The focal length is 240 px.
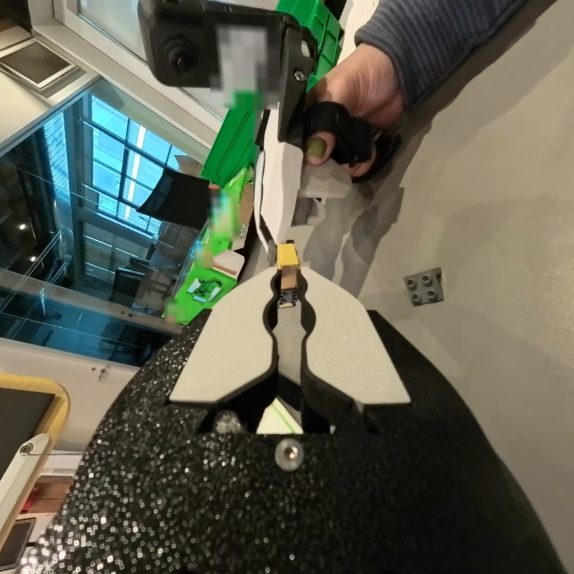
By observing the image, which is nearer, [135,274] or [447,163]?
[447,163]

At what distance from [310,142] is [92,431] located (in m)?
3.951

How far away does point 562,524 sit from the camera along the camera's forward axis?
0.069m

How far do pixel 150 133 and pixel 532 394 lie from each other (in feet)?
17.480

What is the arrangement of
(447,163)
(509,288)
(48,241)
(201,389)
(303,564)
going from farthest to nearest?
(48,241) > (447,163) > (509,288) > (201,389) > (303,564)

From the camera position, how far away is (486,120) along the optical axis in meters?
0.141

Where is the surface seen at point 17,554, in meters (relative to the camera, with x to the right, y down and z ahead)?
(-1.851, 1.837, 1.652)

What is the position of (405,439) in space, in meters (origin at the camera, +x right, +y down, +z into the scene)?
(0.027, 0.035, 0.056)

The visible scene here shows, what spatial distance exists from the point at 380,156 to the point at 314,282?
157 mm

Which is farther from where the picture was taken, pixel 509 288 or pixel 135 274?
pixel 135 274

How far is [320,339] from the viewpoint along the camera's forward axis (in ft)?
0.271

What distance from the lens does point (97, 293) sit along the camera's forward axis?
4.629 meters

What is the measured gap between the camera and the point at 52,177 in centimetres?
378.4

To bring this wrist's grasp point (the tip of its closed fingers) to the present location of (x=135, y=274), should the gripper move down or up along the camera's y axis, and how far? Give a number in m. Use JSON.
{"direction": "up", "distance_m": 0.242}

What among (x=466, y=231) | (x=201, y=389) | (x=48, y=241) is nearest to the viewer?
(x=201, y=389)

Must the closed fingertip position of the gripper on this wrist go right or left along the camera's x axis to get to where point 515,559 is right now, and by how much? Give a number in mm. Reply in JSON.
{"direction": "right", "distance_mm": 35}

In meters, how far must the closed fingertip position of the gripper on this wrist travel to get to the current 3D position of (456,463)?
0.109

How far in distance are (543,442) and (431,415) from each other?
53 millimetres

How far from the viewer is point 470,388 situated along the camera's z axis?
99 mm

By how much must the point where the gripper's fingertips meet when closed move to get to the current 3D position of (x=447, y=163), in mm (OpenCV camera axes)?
(101, -69, 8)

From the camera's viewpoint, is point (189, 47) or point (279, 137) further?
point (189, 47)

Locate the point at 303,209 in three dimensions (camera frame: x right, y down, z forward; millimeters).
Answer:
(13, -62, 192)

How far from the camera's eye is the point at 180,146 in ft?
12.543

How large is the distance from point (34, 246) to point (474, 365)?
20.461 ft

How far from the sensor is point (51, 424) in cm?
30.2

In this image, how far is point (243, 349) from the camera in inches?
3.09

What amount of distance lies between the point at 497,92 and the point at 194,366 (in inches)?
8.54
